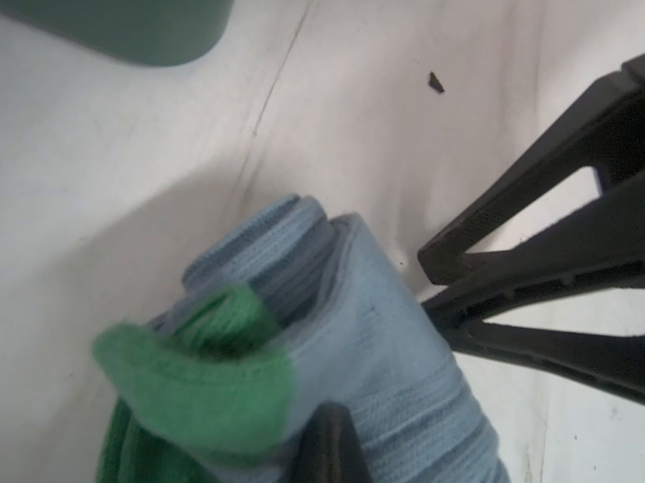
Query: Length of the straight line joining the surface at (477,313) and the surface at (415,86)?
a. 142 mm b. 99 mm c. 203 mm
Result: b.
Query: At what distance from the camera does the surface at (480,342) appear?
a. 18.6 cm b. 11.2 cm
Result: b.
